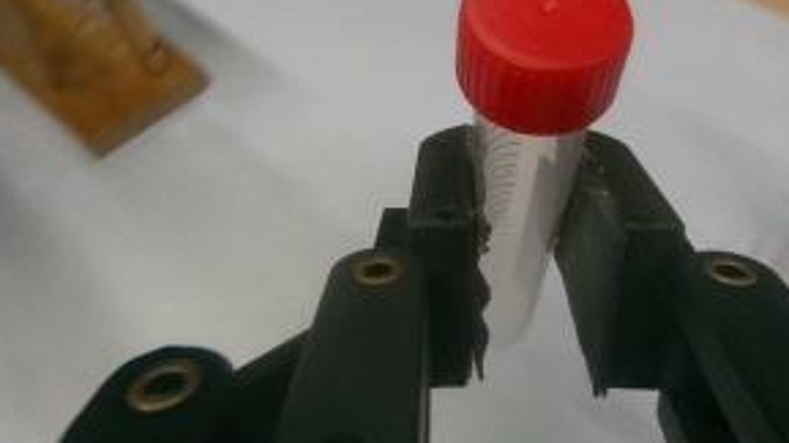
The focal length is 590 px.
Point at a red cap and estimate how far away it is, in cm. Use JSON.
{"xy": [544, 23], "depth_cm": 6.5}
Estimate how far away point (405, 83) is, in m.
0.33
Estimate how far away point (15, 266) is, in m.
0.25
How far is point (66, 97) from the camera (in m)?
0.29
